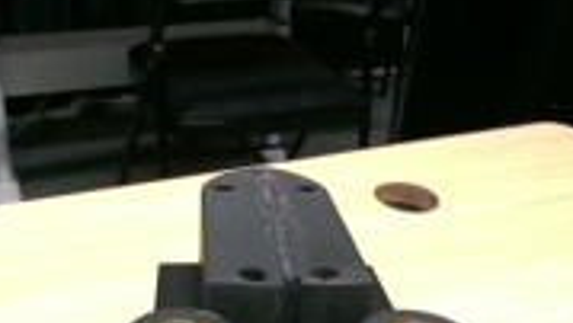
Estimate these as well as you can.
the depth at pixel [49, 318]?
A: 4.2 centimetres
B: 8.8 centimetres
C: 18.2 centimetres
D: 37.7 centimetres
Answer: D
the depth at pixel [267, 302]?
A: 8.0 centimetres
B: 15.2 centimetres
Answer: A
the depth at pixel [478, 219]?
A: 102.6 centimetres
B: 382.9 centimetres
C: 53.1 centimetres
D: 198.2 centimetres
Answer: C
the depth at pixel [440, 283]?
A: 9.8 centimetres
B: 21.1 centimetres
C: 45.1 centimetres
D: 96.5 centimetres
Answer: C
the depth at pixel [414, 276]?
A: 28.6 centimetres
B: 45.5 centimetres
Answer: B
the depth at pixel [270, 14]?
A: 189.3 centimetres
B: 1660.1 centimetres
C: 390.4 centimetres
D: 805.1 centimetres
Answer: A
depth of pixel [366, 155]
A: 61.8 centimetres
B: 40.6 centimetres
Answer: A
